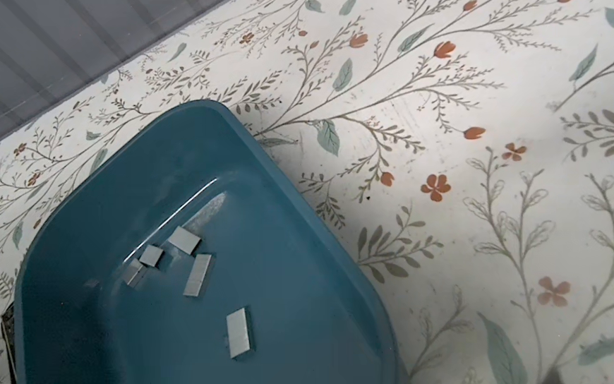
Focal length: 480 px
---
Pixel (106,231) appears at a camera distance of 334 millimeters.
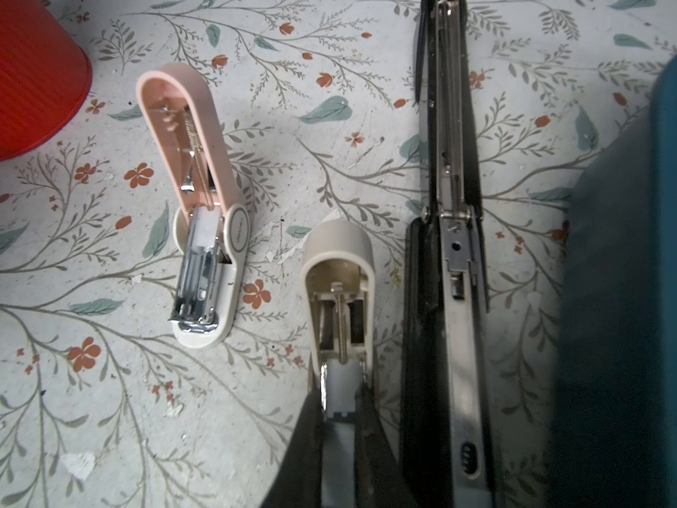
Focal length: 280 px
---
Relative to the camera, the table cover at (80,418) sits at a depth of 134 millimeters.
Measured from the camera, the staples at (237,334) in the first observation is 275 millimeters away.
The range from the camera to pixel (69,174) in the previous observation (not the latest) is 461 millimeters.
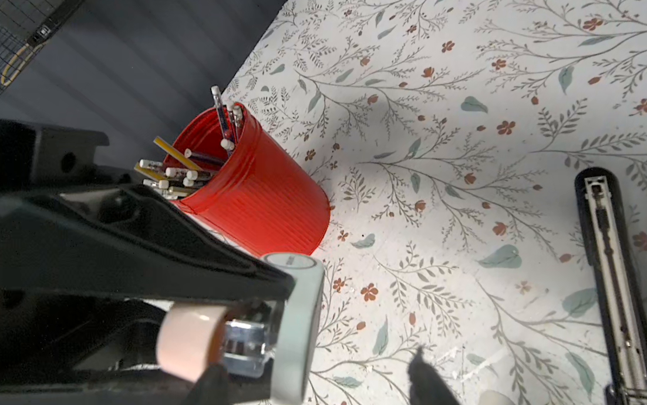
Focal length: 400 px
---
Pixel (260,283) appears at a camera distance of 120 millimeters.
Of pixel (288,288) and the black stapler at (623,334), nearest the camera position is pixel (288,288).
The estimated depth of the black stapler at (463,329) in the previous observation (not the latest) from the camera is 110 millimeters.
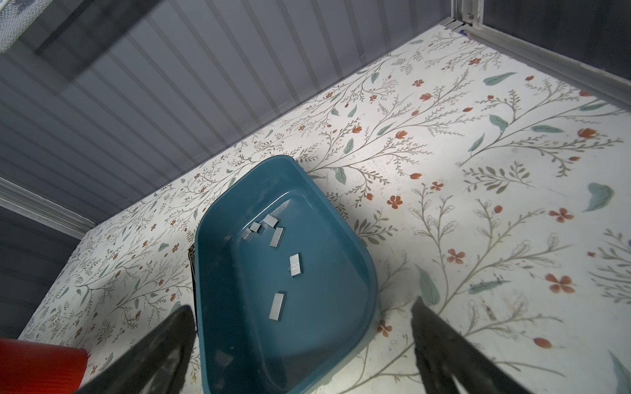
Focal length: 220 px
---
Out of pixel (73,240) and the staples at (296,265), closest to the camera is the staples at (296,265).
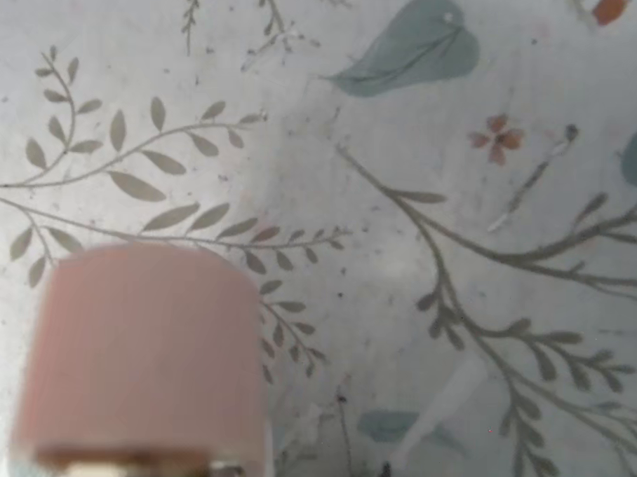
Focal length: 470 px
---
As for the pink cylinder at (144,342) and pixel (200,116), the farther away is pixel (200,116).
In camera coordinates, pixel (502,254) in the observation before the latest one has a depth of 182 millimeters.
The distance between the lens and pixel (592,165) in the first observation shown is 239 millimeters.
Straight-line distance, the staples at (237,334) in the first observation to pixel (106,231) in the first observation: 126 millimeters.
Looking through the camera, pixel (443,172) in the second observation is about 129 millimeters away.
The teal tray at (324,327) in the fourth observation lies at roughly 212 millimeters from the camera.
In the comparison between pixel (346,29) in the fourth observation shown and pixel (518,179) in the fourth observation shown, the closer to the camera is pixel (518,179) in the fourth observation shown.
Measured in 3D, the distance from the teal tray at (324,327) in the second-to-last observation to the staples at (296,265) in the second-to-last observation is 71 millimeters.
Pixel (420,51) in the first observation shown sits 334 millimeters from the camera.
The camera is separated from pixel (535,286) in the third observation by 314 millimeters.
